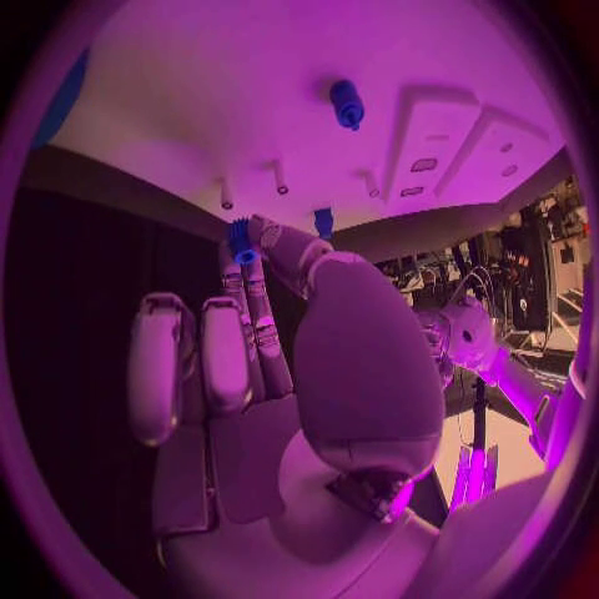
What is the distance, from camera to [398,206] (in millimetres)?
166

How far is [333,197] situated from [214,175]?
110 millimetres

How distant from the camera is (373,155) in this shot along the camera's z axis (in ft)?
0.329

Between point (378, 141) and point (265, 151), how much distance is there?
0.255 ft

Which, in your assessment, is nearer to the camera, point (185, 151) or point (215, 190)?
point (185, 151)

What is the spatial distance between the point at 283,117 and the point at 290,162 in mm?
33

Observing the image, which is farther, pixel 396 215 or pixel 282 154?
pixel 396 215

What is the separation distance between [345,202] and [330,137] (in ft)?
0.275

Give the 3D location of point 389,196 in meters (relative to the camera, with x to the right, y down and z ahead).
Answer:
(0.096, -0.083, 0.142)

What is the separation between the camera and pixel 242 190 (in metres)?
0.119

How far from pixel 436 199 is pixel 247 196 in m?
0.214

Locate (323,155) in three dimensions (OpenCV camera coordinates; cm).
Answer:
(2.0, -8.0, 10.0)

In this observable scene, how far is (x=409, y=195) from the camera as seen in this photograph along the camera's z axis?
5.46 inches

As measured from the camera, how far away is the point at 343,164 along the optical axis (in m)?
0.109

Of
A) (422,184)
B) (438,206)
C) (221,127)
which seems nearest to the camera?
(221,127)

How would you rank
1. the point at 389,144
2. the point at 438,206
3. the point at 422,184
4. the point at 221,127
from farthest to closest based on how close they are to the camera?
the point at 438,206 → the point at 422,184 → the point at 389,144 → the point at 221,127

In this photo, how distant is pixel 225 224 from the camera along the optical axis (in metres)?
0.167

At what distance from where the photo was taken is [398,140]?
81 millimetres

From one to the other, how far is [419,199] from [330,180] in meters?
0.117

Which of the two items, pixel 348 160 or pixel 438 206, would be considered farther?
pixel 438 206

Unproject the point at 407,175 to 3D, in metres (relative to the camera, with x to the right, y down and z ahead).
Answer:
(0.095, -0.085, 0.109)

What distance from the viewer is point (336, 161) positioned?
0.349 ft

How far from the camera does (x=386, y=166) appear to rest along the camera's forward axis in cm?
11.1
